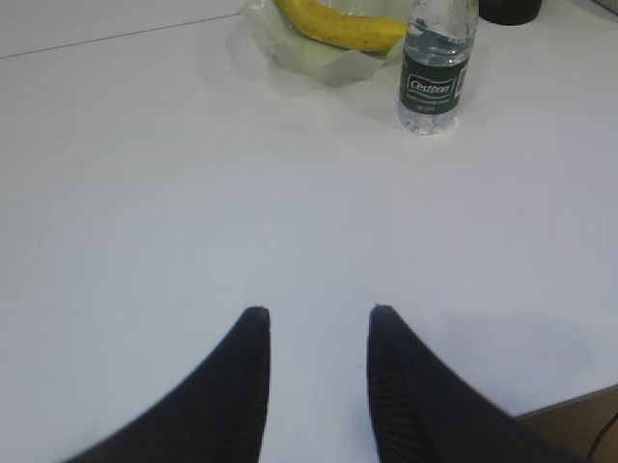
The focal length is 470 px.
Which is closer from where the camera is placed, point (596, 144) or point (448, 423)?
point (448, 423)

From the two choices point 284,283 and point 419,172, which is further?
point 419,172

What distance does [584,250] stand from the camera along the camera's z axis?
385 mm

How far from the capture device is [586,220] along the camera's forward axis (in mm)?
403

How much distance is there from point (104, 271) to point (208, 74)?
0.914ft

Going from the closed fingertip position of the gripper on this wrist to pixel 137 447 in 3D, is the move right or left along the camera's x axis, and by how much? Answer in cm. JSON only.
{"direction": "left", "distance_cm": 2.5}

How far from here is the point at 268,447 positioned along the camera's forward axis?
309 millimetres

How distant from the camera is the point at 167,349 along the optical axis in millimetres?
355

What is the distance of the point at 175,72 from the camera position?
0.58 meters

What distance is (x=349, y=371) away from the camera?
33.5 centimetres

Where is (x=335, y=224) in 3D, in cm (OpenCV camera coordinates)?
(2.3, 0.8, 41.8)

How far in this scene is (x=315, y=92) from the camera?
53.8 centimetres

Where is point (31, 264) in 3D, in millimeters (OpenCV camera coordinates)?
(-239, 42, 412)

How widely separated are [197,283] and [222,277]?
21mm

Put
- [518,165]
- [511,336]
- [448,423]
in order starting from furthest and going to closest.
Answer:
1. [518,165]
2. [511,336]
3. [448,423]

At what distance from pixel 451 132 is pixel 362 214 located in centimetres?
14.1

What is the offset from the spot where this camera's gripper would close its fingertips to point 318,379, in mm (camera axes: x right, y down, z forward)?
(4, 83, 213)

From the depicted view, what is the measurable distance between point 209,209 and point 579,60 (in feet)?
1.48

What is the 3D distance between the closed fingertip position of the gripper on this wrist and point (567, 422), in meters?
0.26

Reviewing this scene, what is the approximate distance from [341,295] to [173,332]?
5.19 inches

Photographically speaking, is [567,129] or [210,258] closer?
[210,258]

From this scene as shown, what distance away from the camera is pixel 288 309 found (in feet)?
1.21

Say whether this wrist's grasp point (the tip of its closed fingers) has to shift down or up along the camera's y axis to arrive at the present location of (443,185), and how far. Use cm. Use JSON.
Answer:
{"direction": "up", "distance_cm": 5.9}

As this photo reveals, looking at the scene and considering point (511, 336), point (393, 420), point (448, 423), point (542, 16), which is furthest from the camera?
point (542, 16)

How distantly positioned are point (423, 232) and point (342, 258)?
7.4cm

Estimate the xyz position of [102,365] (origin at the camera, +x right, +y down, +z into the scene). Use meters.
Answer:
(-0.152, 0.110, 0.352)

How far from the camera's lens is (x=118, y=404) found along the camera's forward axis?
333mm
